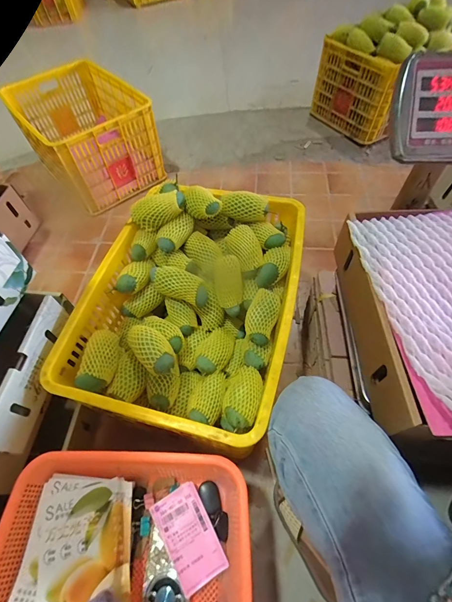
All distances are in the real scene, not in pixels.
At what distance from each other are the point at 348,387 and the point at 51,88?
1789 mm

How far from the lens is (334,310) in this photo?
0.724 m

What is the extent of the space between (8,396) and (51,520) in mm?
219

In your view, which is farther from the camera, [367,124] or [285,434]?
[367,124]

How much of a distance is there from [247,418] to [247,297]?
29.2 cm

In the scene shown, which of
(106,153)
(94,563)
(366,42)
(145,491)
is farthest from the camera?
(366,42)

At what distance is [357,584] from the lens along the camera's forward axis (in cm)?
31.8

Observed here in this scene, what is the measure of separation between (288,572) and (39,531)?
49.2 centimetres

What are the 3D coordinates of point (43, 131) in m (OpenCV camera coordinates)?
(-0.939, -0.866, 1.486)

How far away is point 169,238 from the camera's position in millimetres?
710

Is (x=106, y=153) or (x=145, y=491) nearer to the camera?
(x=145, y=491)

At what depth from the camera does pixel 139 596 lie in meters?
0.424

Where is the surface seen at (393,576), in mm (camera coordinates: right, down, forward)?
(183, 302, 306)

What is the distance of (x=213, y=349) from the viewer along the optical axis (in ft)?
2.114

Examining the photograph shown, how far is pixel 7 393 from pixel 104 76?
145.0 cm

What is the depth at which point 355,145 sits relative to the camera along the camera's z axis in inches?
61.07

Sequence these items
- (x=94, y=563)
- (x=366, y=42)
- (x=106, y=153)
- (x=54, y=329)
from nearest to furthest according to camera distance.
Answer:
(x=94, y=563) → (x=54, y=329) → (x=106, y=153) → (x=366, y=42)

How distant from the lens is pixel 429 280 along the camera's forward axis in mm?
483

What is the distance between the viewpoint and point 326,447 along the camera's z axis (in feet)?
1.107

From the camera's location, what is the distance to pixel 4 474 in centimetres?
53.2

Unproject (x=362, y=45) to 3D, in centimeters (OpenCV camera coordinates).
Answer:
(57.6, -107.9, 129.6)

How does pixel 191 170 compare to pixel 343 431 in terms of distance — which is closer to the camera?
pixel 343 431

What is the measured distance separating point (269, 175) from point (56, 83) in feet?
3.604
